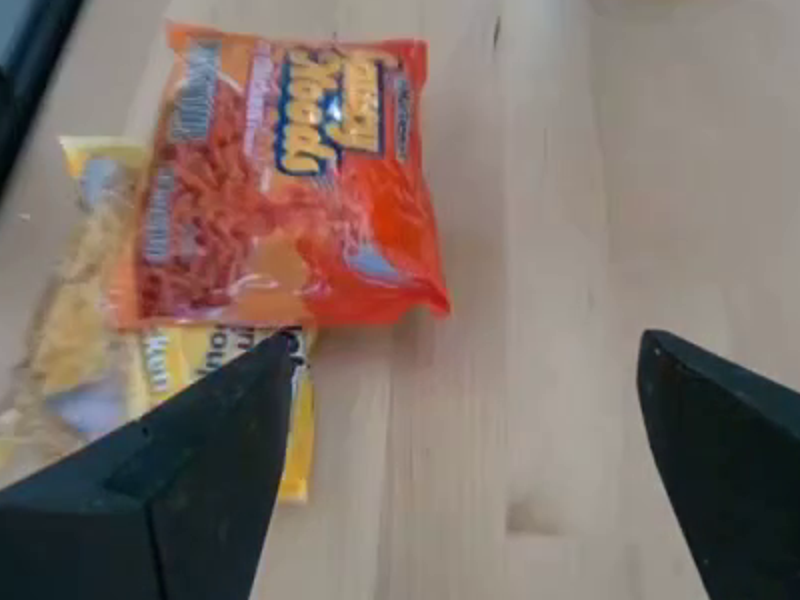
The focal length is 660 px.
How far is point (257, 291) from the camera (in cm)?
23.1
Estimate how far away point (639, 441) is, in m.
0.249
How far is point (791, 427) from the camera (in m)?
0.070
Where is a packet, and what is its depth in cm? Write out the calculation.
Position in the image: (285, 237)
Opposite edges: (149, 176), (421, 173)
Apparent size = sqrt((421 - 149)**2 + (176 - 173)**2) = 272 px
Real size ~ 10.4 cm
Depth = focal length * real size / apparent size = 660 * 10.4 / 272 = 25.2 cm
